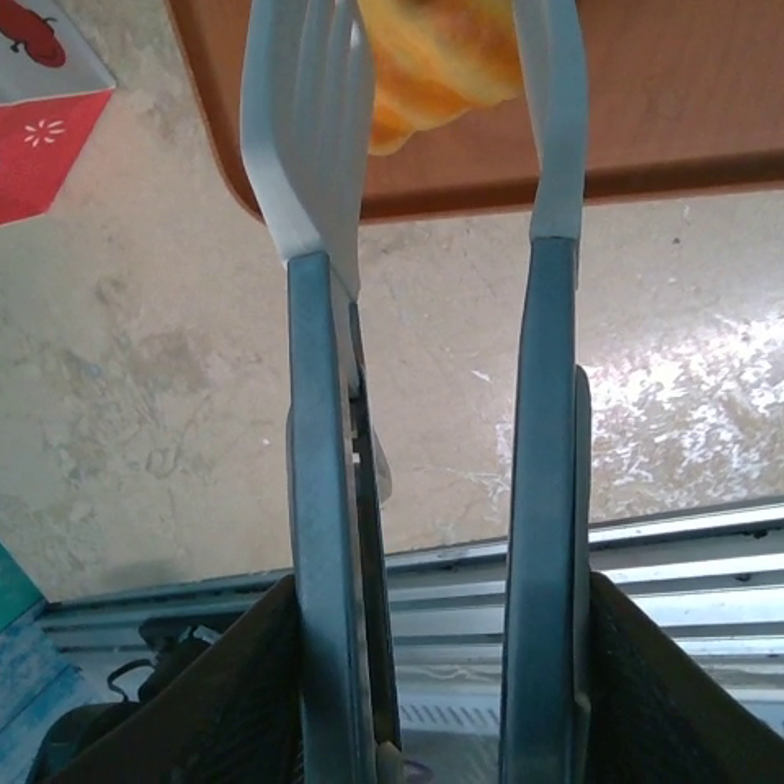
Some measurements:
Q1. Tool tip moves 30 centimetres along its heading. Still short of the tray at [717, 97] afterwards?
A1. nope

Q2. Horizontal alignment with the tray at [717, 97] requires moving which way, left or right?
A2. That's right.

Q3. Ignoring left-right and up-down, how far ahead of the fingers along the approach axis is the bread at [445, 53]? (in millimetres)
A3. Roughly 142 millimetres ahead of the tips.

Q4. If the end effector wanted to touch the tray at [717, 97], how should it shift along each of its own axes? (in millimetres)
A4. It's 86 millimetres right, 62 millimetres up and 151 millimetres forward in the gripper's frame.

